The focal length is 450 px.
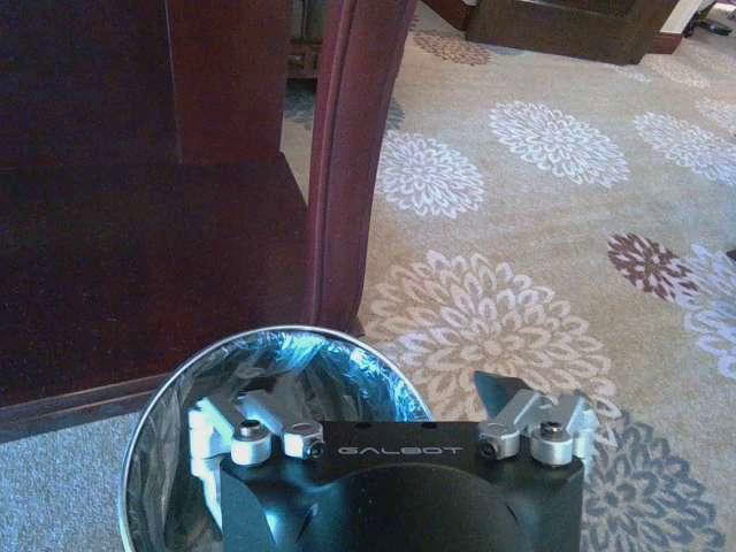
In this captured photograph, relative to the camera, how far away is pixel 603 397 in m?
0.735

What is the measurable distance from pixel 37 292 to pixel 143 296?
0.417 ft

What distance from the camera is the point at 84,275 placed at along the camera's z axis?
0.603 meters

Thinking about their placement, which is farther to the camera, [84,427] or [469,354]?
[469,354]

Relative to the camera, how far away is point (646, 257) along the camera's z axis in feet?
3.365

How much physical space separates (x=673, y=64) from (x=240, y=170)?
2302mm

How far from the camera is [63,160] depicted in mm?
704

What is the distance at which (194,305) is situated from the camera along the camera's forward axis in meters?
0.608

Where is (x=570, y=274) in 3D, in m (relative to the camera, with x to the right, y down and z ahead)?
(0.429, -0.011, 0.926)

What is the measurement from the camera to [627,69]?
192.5 cm

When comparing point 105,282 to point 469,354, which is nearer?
point 105,282

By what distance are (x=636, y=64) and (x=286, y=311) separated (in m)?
2.151

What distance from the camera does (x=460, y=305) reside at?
0.802 meters

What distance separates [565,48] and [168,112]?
173.4 cm

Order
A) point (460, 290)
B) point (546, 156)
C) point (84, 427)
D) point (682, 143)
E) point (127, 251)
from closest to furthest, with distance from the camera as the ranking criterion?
point (84, 427)
point (127, 251)
point (460, 290)
point (546, 156)
point (682, 143)

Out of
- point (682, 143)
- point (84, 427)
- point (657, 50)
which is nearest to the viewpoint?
point (84, 427)

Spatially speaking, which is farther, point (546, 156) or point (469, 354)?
point (546, 156)

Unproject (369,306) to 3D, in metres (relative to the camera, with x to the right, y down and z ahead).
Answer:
(0.011, 0.045, 0.757)

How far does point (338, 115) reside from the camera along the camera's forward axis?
1.408 ft

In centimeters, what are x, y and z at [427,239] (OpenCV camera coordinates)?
(12.8, -7.9, 90.1)

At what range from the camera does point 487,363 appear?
73.1cm

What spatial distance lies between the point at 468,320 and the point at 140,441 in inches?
23.06

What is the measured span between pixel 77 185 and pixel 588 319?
91.5cm
